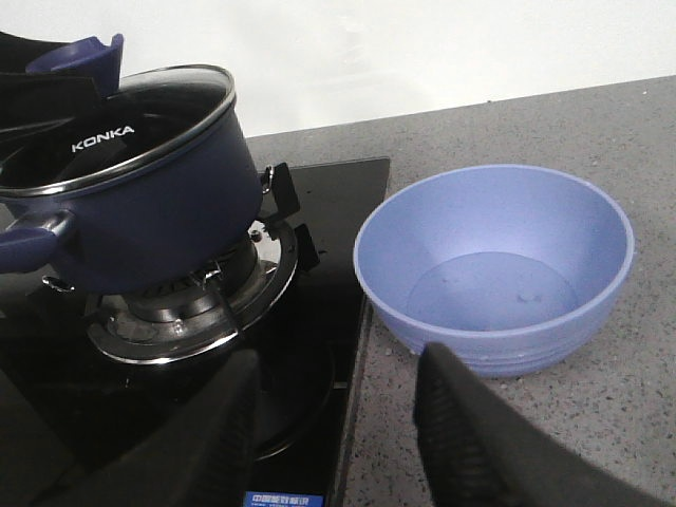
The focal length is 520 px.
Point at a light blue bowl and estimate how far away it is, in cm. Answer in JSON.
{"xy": [501, 263], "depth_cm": 35.7}
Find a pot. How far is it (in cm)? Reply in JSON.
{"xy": [130, 194], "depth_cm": 29.4}
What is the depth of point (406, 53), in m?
0.564
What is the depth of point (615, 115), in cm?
49.3
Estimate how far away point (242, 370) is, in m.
0.099
